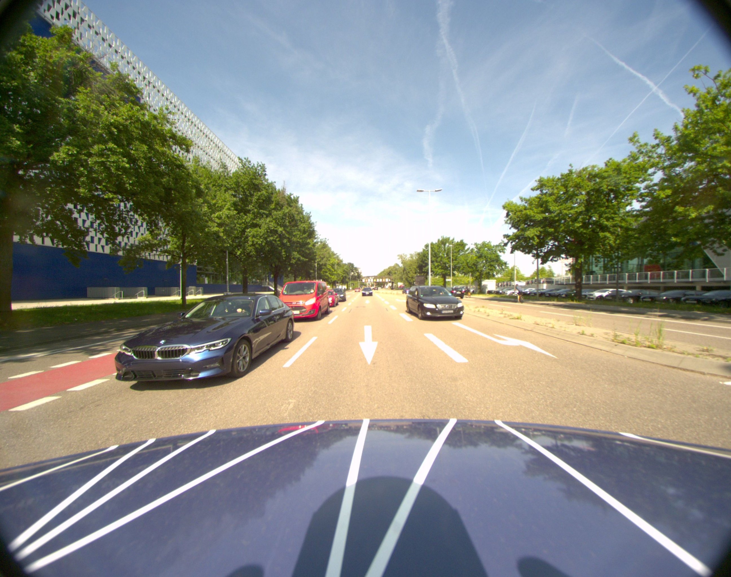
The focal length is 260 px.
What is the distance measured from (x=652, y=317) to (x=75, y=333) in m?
27.0

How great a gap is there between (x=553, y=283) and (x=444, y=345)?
203 feet

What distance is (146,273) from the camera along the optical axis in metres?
32.4

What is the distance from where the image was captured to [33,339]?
8.94 m

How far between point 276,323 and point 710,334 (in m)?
13.7

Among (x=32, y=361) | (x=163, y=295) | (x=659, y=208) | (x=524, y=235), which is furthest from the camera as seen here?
(x=163, y=295)

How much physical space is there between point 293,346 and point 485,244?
42.3 m

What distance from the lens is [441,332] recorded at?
8.76m

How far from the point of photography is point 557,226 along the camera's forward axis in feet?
77.8

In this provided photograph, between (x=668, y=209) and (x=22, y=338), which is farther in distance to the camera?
(x=668, y=209)

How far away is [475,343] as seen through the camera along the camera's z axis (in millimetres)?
7163

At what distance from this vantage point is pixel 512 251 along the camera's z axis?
2458 cm

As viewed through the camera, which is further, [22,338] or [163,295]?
[163,295]

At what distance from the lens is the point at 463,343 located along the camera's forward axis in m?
7.15

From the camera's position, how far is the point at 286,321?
726cm

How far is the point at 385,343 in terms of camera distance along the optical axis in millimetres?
7465

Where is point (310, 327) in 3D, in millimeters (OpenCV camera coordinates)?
(-2404, 1528, 10927)

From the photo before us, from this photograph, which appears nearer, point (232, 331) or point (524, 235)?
point (232, 331)

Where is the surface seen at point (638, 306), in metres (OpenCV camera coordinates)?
(18.42, 1.02, 17.39)

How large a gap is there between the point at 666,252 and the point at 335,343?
18.6 metres

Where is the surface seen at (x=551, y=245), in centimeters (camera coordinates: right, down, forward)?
(1735, -428, 2417)

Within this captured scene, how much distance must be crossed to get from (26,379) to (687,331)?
18.6 metres

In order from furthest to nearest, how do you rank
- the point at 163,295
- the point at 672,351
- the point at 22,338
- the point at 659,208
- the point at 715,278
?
the point at 163,295
the point at 715,278
the point at 659,208
the point at 22,338
the point at 672,351
